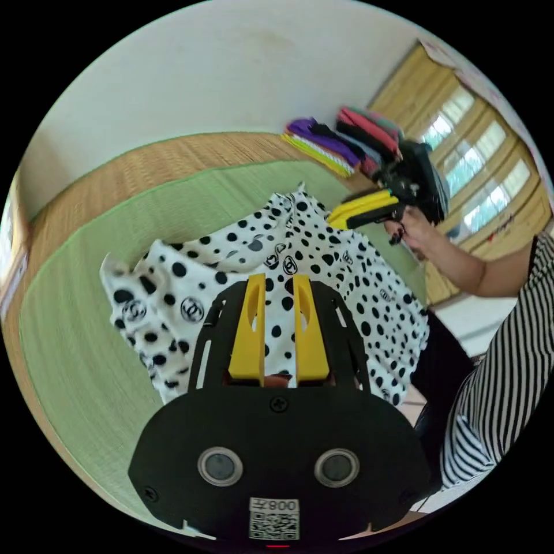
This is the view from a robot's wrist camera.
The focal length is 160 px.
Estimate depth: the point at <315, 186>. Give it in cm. About 46cm from the camera.
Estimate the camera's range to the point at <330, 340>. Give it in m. 0.07m, roughly.
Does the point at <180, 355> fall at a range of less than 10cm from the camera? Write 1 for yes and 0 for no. 0
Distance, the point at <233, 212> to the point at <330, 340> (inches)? Estimated: 12in.
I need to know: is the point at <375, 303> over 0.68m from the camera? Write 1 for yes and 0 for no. 0
